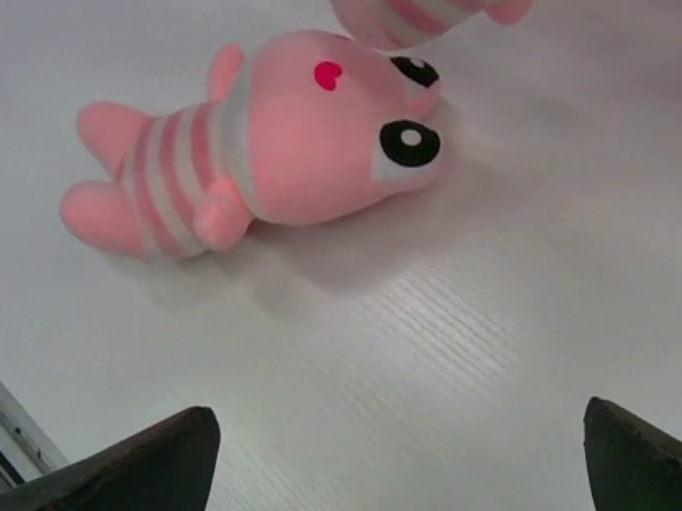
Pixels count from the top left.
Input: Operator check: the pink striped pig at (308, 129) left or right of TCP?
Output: That's left.
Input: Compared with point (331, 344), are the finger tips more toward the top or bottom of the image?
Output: The finger tips are nearer the bottom of the image than point (331, 344).
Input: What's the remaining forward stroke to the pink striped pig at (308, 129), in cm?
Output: 17.6 cm ahead.
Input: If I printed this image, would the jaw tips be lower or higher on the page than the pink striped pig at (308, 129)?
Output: The jaw tips are lower in the image.
